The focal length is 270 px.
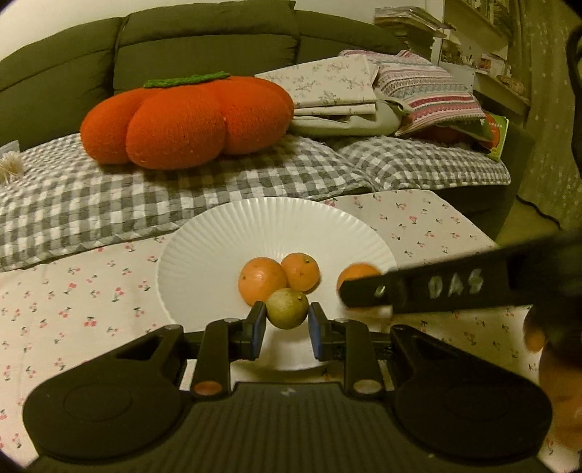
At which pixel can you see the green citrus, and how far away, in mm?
(286,308), 144 mm

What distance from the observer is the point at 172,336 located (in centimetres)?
8.7

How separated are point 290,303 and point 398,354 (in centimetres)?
7.4

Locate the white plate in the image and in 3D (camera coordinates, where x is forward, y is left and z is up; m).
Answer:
(204, 251), at (0.252, 0.080, -0.007)

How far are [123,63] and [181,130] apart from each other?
2.047 ft

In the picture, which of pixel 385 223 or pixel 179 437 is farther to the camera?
pixel 385 223

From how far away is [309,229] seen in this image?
0.963 ft

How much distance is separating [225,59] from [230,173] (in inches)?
21.50

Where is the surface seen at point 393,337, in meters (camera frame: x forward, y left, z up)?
(0.090, -0.039, -0.034)

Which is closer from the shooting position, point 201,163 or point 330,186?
point 201,163

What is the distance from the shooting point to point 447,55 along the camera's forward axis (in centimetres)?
105.5

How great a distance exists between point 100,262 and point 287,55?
0.78 m

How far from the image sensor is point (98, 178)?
0.29 metres

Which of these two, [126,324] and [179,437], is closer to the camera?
[179,437]

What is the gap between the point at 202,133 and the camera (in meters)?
0.29

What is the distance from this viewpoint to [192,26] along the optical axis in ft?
1.90

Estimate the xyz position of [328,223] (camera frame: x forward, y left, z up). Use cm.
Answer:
(29.2, -4.4, 2.3)

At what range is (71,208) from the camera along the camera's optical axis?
10.25 inches

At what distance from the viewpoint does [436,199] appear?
39.3cm
